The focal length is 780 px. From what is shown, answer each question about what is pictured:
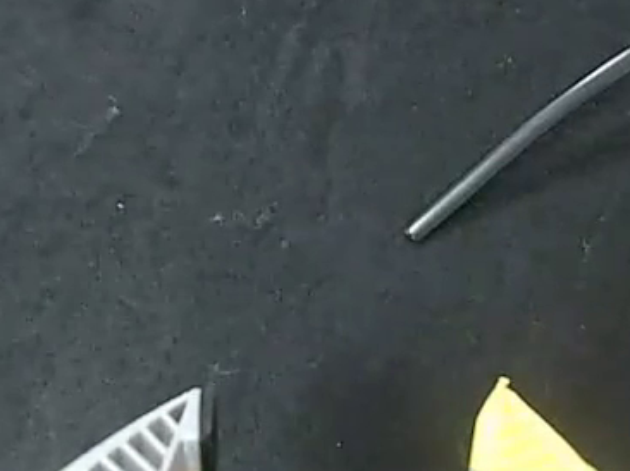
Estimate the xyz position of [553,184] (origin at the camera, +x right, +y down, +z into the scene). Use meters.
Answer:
(0.057, -0.012, 0.194)

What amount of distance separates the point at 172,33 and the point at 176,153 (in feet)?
0.098

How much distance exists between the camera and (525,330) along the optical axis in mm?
187

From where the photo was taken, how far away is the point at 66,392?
0.172m

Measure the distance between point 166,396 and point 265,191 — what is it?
5.3cm

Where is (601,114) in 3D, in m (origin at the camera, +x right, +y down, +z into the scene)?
(0.069, -0.029, 0.199)

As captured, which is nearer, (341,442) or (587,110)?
(341,442)

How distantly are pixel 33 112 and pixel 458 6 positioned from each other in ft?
0.348

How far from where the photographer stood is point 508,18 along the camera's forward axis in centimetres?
20.1

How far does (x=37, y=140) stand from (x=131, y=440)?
0.316ft

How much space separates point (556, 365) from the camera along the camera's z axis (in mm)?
186

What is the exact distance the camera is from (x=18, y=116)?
0.183 m

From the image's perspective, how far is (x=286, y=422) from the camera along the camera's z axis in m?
0.177

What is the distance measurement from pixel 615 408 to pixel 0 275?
14.5 cm

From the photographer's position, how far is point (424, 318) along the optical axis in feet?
0.606

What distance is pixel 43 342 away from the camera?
174 millimetres

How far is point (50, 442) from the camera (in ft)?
0.558

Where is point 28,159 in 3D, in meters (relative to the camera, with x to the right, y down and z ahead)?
(-0.067, -0.018, 0.181)

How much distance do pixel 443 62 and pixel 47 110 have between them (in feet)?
0.314
